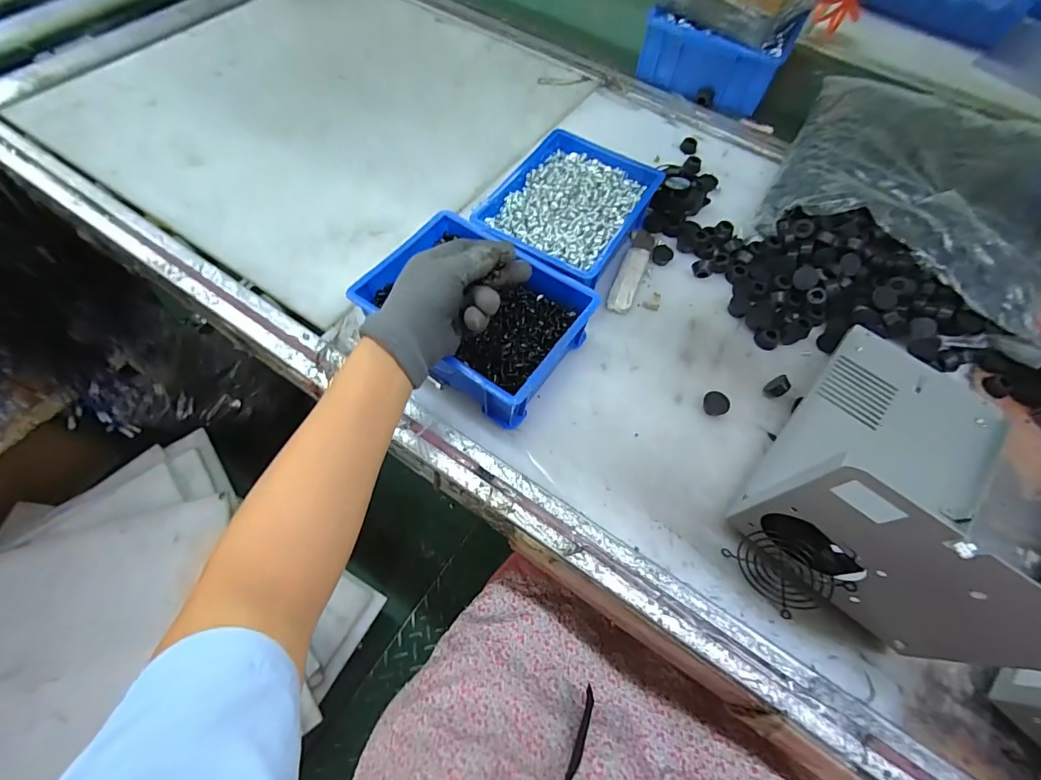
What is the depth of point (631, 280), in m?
0.513
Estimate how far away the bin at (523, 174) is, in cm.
51.9
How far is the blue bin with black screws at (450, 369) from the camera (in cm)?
44.2
